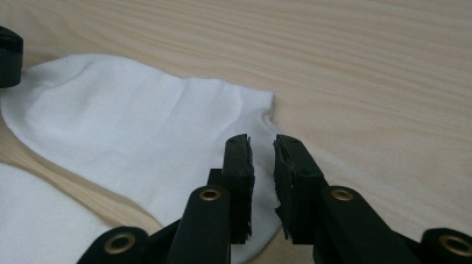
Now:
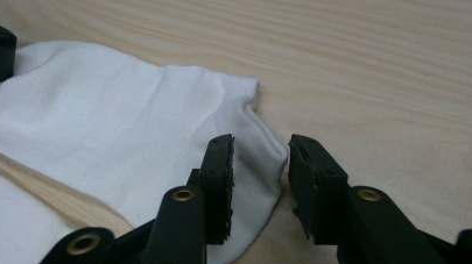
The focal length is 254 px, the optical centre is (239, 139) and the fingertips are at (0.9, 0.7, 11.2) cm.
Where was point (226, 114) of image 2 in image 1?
[246, 124]
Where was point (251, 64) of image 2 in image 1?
[266, 77]
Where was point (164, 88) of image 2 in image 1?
[187, 99]
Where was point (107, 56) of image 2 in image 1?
[134, 69]
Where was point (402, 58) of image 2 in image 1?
[406, 72]
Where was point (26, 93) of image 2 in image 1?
[61, 102]
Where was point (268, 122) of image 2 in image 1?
[284, 131]
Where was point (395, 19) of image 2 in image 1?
[398, 35]
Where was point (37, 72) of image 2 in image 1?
[72, 83]
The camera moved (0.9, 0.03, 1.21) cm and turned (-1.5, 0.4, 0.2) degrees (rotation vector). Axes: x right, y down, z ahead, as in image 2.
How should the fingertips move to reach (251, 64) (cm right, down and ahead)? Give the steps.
Match in image 1: (266, 77)
Lens distortion: small
Corrected for the turn = (266, 77) rotated by (1.5, -0.4, -0.2) degrees = (264, 70)
Parallax in x = 264 - 251 = 13 px
Pixels from centre = 264 - 239 = 25 px
Depth = (focal length * move right - pixels from centre * move ahead) / parallax = (254 * 0.9 - 25 * 1.21) / 13 = (228.6 - 30.25) / 13 = 198.35 / 13 = 15.3 cm
Right of the camera = (x - centre x) * depth / focal length = (251 - 239) * 15.3 / 254 = 0.7 cm
Down from the camera = (y - centre y) * depth / focal length = (64 - 139) * 15.3 / 254 = -4.5 cm
From the fingertips = (right, down, depth) - fingertips = (0.7, -4.5, 15.3) - (0.9, 0.7, 11.2) = (-0.2, -5.2, 4.1) cm
Between the fingers? no
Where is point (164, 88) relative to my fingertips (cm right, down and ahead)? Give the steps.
Match in image 1: (187, 99)
Lens distortion: small
Corrected for the turn = (187, 99) rotated by (1.5, -0.4, -0.2) degrees = (185, 92)
Parallax in x = 185 - 164 = 21 px
Pixels from centre = 185 - 239 = -54 px
Depth = (focal length * move right - pixels from centre * move ahead) / parallax = (254 * 0.9 - (-54) * 1.21) / 21 = (228.6 - (-65.34)) / 21 = 293.94 / 21 = 14.0 cm
Right of the camera = (x - centre x) * depth / focal length = (164 - 239) * 14.0 / 254 = -4.1 cm
Down from the camera = (y - centre y) * depth / focal length = (88 - 139) * 14.0 / 254 = -2.8 cm
From the fingertips = (right, down, depth) - fingertips = (-4.1, -2.8, 14.0) - (0.9, 0.7, 11.2) = (-5.0, -3.5, 2.8) cm
Between the fingers? no
